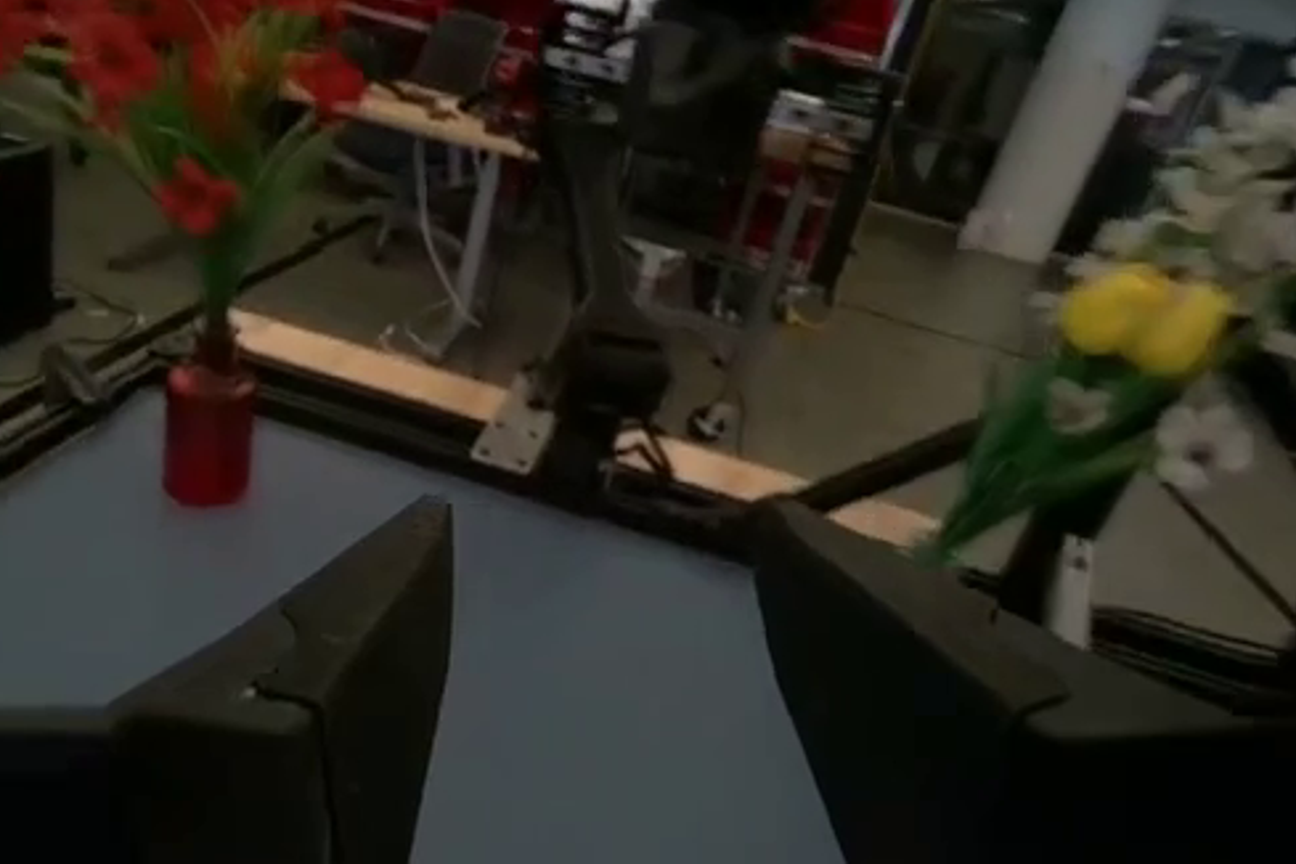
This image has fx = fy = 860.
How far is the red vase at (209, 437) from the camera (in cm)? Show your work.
Actual size ≈ 10.0 cm
Opposite edges: (209, 364), (209, 504)
Size in pixels = 504 - 364 = 140 px
Distance = focal length · actual size / size in pixels = 860 · 10.0 / 140 = 61.4 cm
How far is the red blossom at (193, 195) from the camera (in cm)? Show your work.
Actual size ≈ 2.8 cm
Opposite edges: (170, 178), (221, 216)
Size in pixels = √((221 - 170)² + (216 - 178)²) = 64 px
Distance = focal length · actual size / size in pixels = 860 · 2.8 / 64 = 37.6 cm
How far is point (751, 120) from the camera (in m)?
0.417
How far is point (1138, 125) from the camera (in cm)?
447.9
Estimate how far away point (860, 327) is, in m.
4.326
